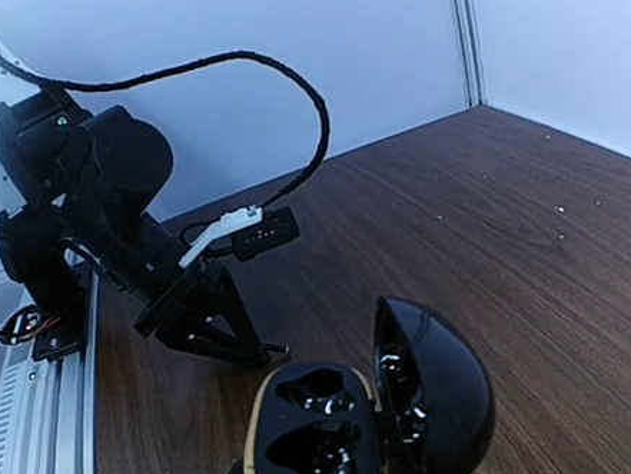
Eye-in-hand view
* **the spot at x=548, y=219 distance from viewpoint:** 48.8cm
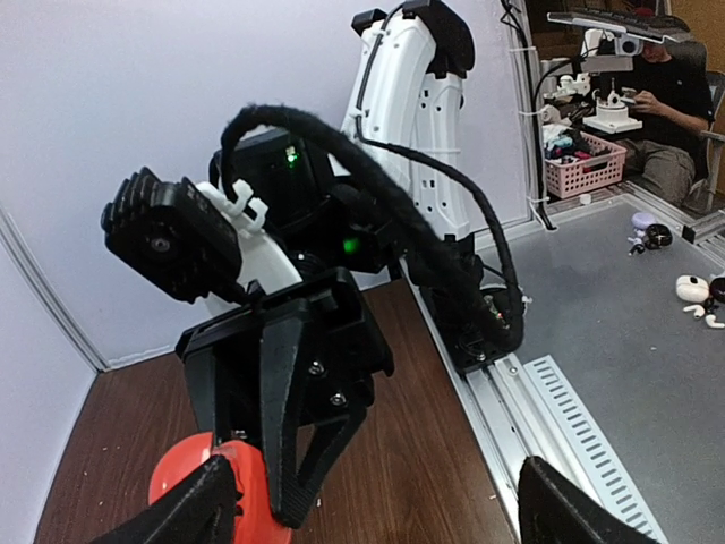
* **the spot at x=437, y=382 distance from viewpoint:** 46.4cm
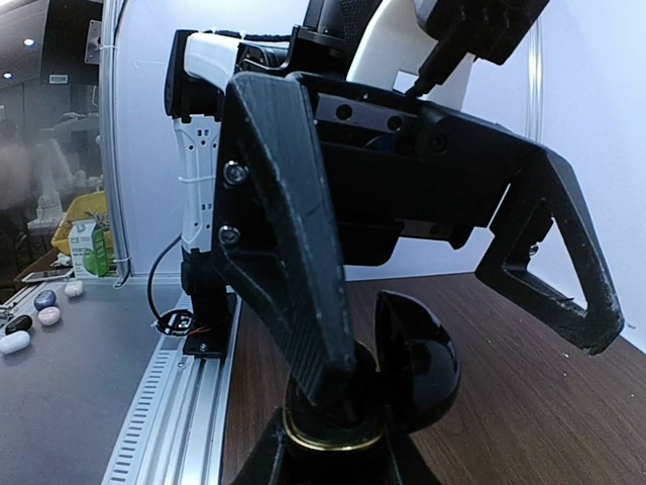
* **the spot at x=95, y=249 distance from viewpoint:** 67.5cm
